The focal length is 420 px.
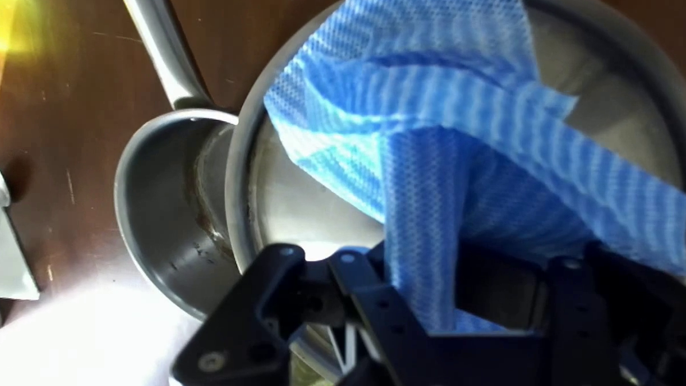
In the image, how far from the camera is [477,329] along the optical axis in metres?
0.133

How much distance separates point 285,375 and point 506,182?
0.084 m

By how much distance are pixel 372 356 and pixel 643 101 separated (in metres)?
0.137

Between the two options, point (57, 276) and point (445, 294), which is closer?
point (445, 294)

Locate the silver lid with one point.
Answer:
[305, 211]

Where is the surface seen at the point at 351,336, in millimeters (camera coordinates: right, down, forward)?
(2, 36, 106)

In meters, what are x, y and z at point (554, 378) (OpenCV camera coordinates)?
(0.037, 0.032, 0.074)

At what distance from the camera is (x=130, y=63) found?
0.343 metres

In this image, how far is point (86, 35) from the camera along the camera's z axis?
0.346 m

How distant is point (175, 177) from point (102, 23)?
0.138 metres

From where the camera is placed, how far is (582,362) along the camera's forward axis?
0.253ft

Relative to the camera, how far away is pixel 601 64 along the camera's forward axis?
152 millimetres

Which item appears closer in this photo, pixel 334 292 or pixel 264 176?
pixel 334 292

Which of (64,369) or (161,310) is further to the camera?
(64,369)

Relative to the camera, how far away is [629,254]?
12.1 centimetres

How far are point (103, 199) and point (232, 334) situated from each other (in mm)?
371

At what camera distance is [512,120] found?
11.5cm

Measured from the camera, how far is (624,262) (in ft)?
0.381
